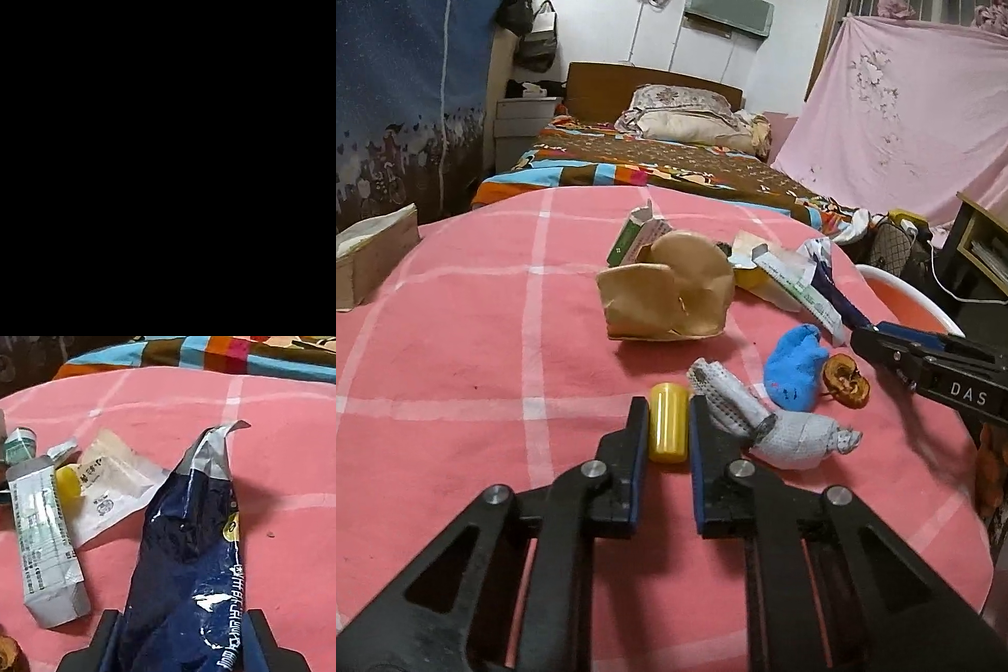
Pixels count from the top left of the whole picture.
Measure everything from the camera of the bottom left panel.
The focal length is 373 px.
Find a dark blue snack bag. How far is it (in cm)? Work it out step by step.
Position in the image: (188, 598)
Endpoints: (128, 595), (244, 606)
Apparent size = √((244 - 128)² + (606 - 595)²) = 117 px
True size ≈ 3.7 cm
Depth = focal length × true size / apparent size = 373 × 3.7 / 117 = 11.8 cm
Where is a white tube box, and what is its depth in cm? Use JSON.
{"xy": [46, 538], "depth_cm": 12.9}
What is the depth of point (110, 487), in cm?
16.2
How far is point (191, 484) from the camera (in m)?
0.144
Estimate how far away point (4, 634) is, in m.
0.120
